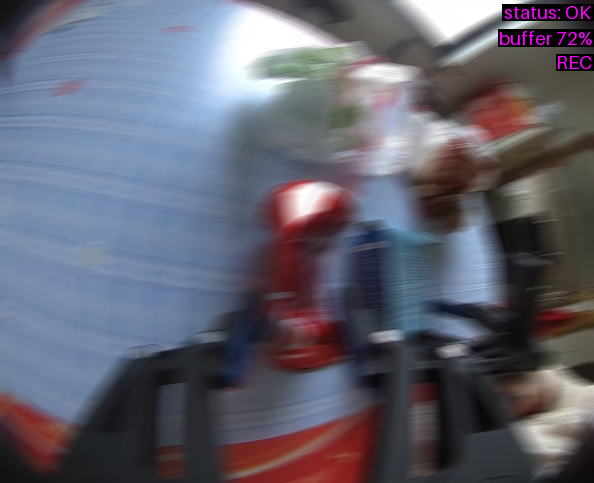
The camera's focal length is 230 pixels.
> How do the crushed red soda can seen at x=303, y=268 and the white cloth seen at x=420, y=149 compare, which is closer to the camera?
The crushed red soda can is in front.
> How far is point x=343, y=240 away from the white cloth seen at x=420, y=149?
My estimate is 0.230 metres.
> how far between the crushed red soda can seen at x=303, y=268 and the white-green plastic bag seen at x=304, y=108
approx 0.114 metres
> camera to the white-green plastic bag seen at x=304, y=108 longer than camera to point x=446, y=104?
No.
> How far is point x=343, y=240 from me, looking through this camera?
Somewhere near 0.210 metres.
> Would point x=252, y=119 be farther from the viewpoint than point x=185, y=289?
Yes.
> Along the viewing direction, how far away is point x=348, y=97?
Estimated at 0.157 metres.
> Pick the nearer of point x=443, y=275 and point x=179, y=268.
It looks like point x=179, y=268 is nearer.
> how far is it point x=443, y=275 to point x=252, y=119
0.351 metres or so.
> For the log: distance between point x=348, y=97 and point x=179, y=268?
My estimate is 0.178 metres.
